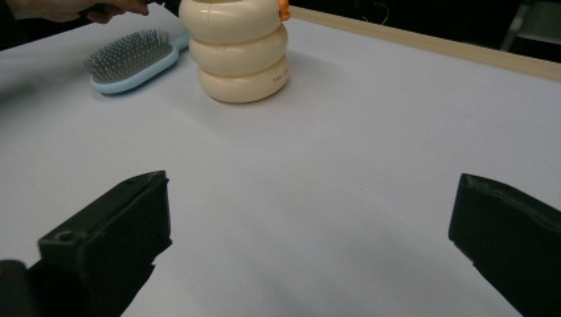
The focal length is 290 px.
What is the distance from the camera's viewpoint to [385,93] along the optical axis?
0.988ft

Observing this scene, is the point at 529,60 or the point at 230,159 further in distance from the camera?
the point at 529,60

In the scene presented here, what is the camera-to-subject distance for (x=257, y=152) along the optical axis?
0.828 feet

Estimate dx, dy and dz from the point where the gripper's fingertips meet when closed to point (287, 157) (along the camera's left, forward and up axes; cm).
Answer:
(0.2, 13.2, 0.7)

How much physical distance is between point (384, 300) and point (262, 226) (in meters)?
0.087

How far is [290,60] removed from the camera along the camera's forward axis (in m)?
0.369

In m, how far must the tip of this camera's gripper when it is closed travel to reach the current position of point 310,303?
0.089

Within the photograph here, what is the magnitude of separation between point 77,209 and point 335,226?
0.199 metres

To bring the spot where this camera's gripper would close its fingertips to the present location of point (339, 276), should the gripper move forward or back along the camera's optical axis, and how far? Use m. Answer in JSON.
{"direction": "forward", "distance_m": 0.057}

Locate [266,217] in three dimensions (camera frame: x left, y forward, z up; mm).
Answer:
(10, 204, -42)

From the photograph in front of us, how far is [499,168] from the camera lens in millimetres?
216

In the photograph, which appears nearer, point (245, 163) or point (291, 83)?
point (245, 163)

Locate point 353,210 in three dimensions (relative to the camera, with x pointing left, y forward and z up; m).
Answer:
(-0.052, 0.201, -0.037)

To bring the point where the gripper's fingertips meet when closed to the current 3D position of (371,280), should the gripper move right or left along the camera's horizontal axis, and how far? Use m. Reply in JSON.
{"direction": "right", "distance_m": 0.044}

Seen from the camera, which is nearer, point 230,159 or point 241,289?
point 241,289

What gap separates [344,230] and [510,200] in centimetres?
12.7

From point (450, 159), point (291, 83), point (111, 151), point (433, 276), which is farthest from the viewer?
point (291, 83)

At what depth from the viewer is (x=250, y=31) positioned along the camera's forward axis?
25.4 cm

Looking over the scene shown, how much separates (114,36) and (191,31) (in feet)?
1.031

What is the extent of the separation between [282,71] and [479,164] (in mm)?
197

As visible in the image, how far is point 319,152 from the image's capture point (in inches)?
9.67

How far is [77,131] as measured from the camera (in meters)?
0.300

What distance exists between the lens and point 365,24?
485 millimetres

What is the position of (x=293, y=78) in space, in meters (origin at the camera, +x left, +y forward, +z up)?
(-0.015, 0.337, 0.094)

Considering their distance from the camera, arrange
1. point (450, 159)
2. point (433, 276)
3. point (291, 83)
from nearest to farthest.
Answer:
point (433, 276) < point (450, 159) < point (291, 83)

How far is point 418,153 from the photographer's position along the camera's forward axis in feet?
0.769

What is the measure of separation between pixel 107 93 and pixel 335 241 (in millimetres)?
312
